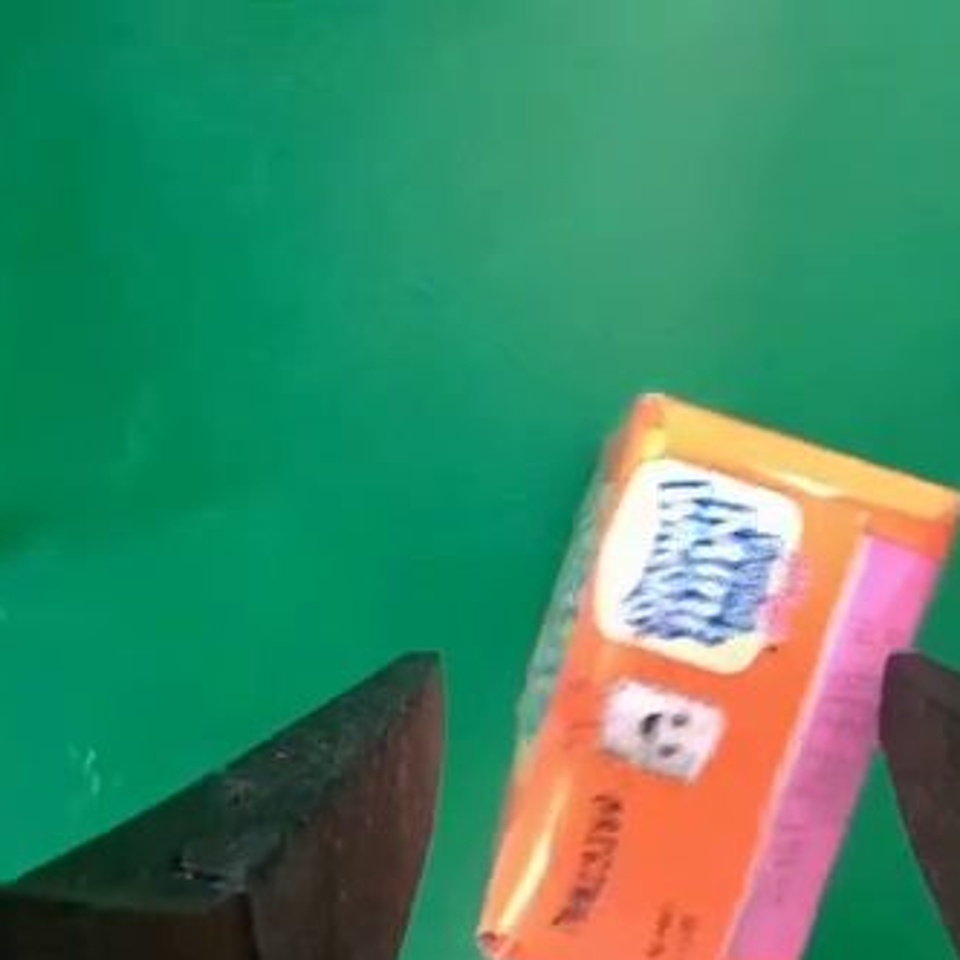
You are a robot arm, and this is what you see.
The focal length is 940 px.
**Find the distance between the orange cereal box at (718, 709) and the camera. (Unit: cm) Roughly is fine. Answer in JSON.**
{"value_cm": 11}

